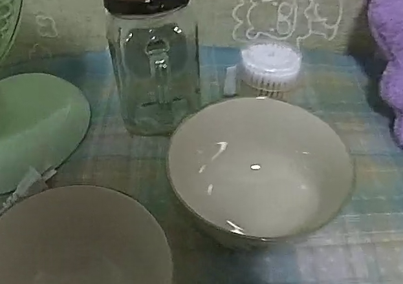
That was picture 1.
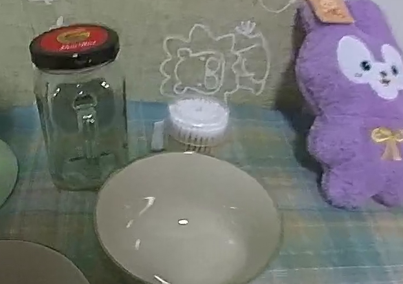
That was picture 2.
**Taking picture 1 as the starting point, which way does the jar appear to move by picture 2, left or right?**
Left

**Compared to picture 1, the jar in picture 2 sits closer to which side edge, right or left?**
Left

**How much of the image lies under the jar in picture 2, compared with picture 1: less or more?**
Less

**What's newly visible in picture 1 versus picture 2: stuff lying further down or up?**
Down

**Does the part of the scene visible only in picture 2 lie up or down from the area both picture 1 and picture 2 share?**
Up

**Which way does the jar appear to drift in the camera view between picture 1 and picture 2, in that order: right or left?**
Left

